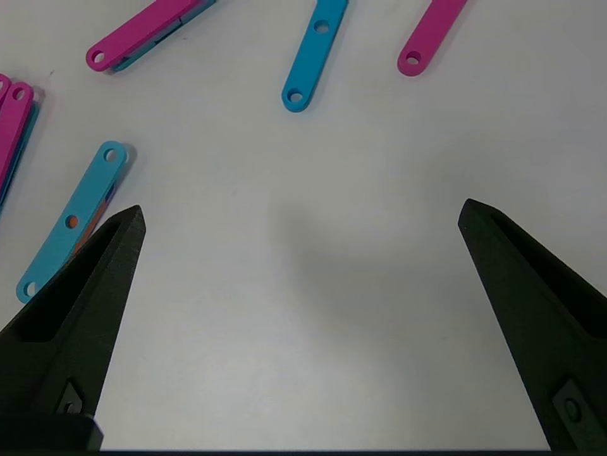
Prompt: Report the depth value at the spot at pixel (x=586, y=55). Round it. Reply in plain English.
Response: The estimated depth of the spot at pixel (x=586, y=55) from the camera is 26 cm.

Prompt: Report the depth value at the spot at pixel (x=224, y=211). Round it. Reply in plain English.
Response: From the viewpoint of this photo, the spot at pixel (x=224, y=211) is 26 cm away.

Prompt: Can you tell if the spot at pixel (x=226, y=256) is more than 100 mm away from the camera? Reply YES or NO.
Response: YES

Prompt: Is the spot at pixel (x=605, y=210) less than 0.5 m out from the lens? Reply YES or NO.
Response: YES

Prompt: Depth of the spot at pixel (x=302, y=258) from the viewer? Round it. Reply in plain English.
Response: The range from the camera to the spot at pixel (x=302, y=258) is 25 cm.

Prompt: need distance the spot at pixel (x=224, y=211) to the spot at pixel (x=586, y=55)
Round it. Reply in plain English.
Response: A straight line from the spot at pixel (x=224, y=211) to the spot at pixel (x=586, y=55) would be 24 cm long.

